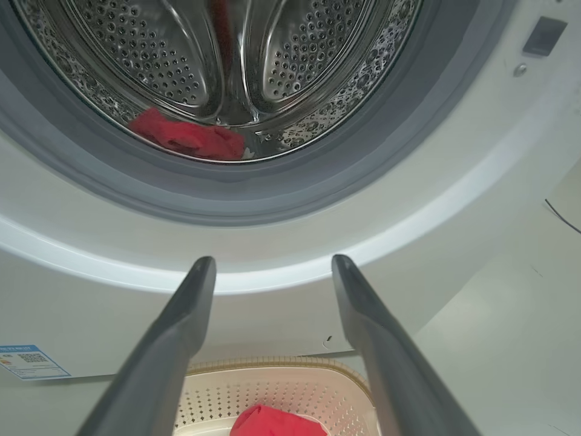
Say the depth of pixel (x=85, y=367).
34.5 cm.

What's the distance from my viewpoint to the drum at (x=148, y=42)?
43.2 cm.

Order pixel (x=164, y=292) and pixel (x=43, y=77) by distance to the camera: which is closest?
Pixel (x=43, y=77).

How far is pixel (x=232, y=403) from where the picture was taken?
35.1 cm.

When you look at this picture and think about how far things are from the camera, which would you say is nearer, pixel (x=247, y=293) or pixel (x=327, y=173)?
Pixel (x=327, y=173).

